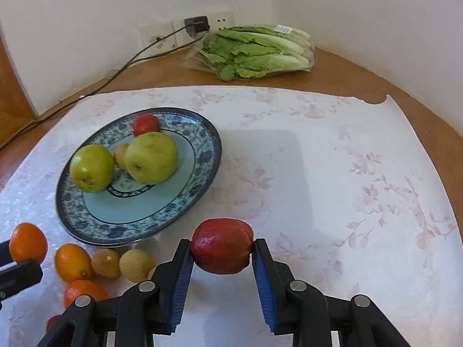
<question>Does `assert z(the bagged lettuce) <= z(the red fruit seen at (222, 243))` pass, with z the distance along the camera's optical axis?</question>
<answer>no</answer>
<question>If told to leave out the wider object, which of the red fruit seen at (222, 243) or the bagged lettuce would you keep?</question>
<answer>the red fruit</answer>
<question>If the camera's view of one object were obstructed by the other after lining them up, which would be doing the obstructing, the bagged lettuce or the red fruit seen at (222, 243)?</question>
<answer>the red fruit</answer>
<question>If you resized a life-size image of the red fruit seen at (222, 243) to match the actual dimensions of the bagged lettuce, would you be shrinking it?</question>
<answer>no</answer>
